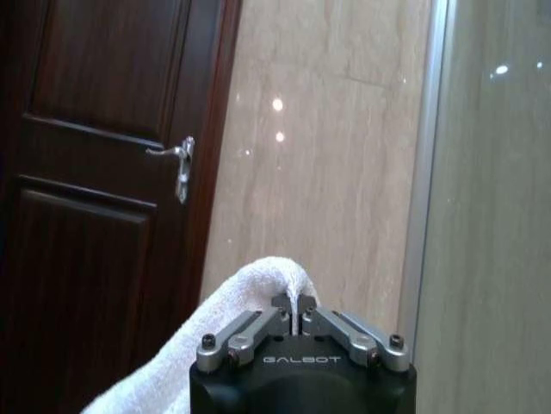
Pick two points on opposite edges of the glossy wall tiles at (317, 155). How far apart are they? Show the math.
Real span: about 53.6 cm
Opposite edges: (222, 145), (413, 166)
Span in pixels = sqrt((413 - 222)^2 + (166 - 145)^2) = 192 px
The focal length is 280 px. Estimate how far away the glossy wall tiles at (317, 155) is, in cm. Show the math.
Distance = focal length * real span / span in pixels = 280 * 53.6 / 192 = 78.2 cm
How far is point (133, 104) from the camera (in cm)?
87.3
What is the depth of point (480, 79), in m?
0.737
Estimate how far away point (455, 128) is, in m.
0.722
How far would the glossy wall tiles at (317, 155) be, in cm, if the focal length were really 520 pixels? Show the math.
Distance = focal length * real span / span in pixels = 520 * 53.6 / 192 = 145.2 cm
